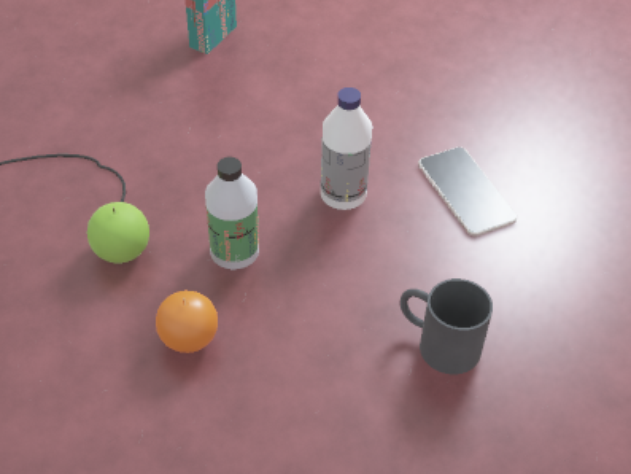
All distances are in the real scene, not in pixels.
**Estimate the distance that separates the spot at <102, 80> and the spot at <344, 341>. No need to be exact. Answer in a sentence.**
A string stretched from the spot at <102, 80> to the spot at <344, 341> would measure 2 ft.

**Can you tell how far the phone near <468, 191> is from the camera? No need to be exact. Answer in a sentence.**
From the lens, the phone near <468, 191> is about 5 ft away.

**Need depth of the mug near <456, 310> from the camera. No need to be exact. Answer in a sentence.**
The estimated depth of the mug near <456, 310> from the camera is 4 ft.

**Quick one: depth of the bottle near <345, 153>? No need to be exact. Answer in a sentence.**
The depth of the bottle near <345, 153> is 4 ft.

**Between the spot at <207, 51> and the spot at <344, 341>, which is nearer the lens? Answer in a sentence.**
Weighing the spot at <344, 341> against the spot at <207, 51> for camera distance, the nearer is the spot at <344, 341>.

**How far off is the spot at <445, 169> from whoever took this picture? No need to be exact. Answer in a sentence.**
The spot at <445, 169> appears at a camera distance of 5 ft.

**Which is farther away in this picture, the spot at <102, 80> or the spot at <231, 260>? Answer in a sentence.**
Measured from the camera, the farther of the spot at <102, 80> and the spot at <231, 260> is the spot at <102, 80>.

